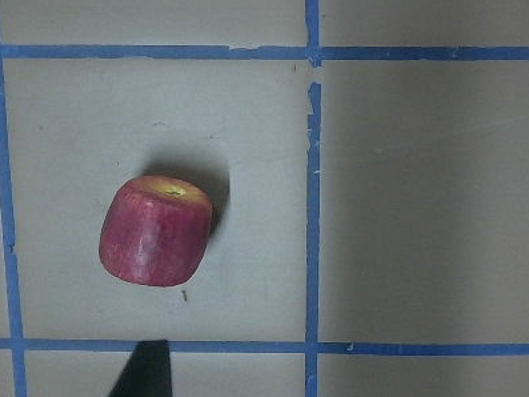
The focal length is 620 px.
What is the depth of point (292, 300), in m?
0.494
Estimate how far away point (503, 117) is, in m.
0.465
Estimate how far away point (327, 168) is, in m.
0.474
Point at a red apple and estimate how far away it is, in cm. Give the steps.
Location: (153, 239)
Edges: (144, 283), (166, 178)
Apparent size = √((166 − 144)² + (283 − 178)²) = 107 px
True size ≈ 7.6 cm
Distance from the camera = focal length × true size ÷ apparent size = 620 × 7.6 ÷ 107 = 44.0 cm
